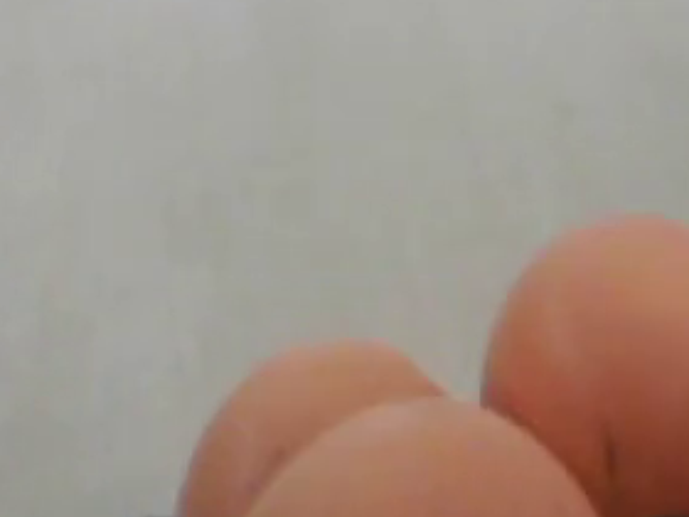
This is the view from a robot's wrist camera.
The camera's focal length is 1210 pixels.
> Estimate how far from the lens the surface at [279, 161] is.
approx. 338 millimetres
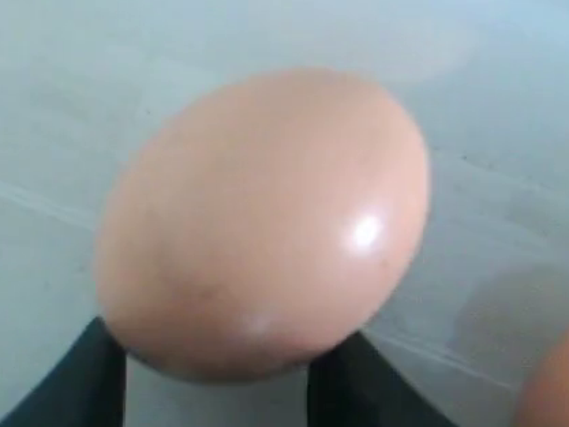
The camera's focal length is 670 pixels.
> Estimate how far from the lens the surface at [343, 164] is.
approx. 89 millimetres
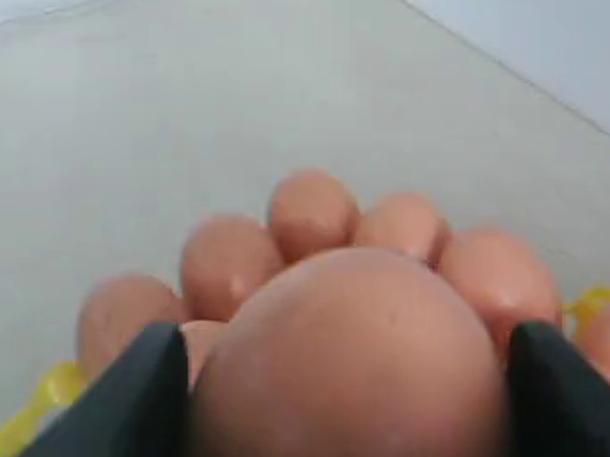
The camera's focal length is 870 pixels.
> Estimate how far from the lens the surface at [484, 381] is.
approx. 101 millimetres
